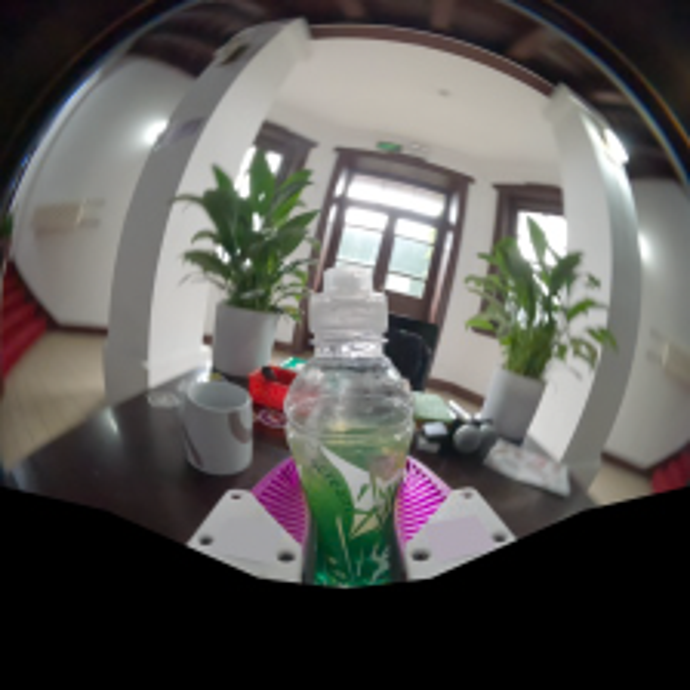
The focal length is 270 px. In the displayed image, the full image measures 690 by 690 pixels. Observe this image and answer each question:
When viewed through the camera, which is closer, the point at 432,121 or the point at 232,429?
the point at 232,429

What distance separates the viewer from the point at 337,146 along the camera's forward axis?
3.095 meters

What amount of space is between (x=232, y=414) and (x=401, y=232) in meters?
3.700

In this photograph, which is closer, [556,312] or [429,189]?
[556,312]

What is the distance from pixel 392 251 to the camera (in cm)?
353.0

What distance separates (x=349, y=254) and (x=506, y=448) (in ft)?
11.409

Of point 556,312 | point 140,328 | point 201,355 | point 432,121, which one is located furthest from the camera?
point 432,121

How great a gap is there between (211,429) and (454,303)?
343.8 cm

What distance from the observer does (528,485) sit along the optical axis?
34.0cm

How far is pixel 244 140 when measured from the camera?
1174mm

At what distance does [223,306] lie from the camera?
1.804 ft

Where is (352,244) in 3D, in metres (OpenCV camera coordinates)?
(0.082, -1.375, 3.587)

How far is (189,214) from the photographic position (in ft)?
3.357

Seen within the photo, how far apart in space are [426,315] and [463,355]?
0.747 meters

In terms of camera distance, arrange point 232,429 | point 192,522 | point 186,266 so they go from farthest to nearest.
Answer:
point 186,266
point 232,429
point 192,522

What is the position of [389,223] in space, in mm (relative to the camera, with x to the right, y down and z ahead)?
(596, -1672, 3458)

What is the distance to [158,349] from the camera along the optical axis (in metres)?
1.089

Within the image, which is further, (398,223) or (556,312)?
(398,223)

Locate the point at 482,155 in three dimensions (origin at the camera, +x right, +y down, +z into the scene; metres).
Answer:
(1.851, -2.571, 2.622)

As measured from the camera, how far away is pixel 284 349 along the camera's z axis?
11.946 ft

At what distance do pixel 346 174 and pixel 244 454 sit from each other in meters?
4.037

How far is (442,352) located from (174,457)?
136.42 inches

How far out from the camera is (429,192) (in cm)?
330.8
